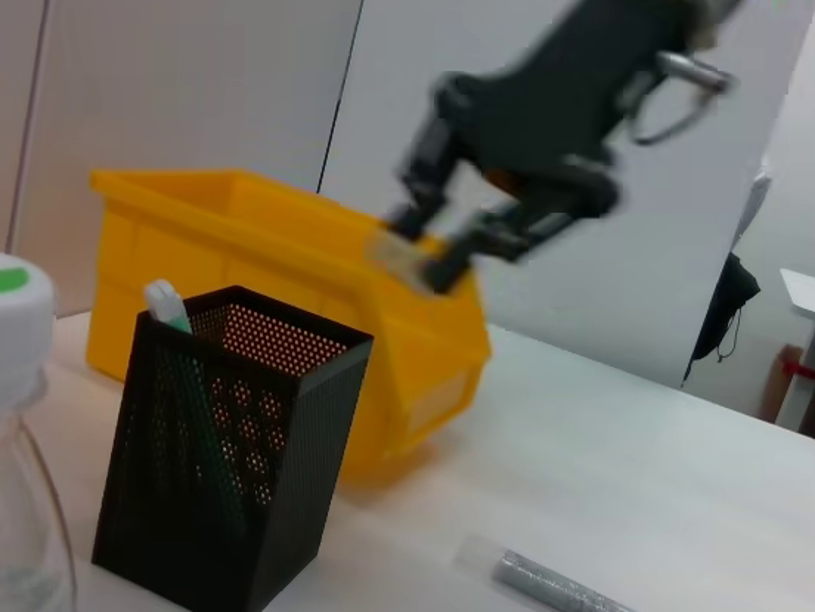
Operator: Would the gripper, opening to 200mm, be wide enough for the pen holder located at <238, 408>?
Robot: Yes.
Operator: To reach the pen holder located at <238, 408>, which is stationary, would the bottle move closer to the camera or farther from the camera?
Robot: farther
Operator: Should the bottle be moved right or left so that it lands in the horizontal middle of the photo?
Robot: right
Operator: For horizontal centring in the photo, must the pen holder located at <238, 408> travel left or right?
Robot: right
